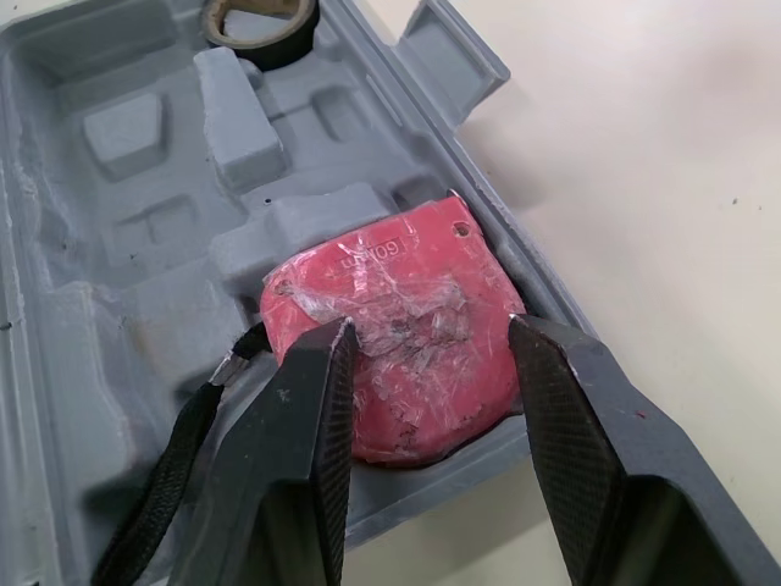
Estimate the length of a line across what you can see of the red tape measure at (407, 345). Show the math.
Real size ≈ 5.5 cm
Edge pixels: (342, 234), (464, 441)
Size in the image = sqrt((464 - 342)^2 + (441 - 234)^2) = 240 px
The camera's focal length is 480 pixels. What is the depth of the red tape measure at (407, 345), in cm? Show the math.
Distance = focal length * real size / size in the image = 480 * 5.5 / 240 = 11.0 cm
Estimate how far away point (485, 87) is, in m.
0.13
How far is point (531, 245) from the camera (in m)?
0.12
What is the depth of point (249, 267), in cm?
12.7
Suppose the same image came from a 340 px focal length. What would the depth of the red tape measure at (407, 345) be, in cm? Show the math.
Distance = focal length * real size / size in the image = 340 * 5.5 / 240 = 7.8 cm
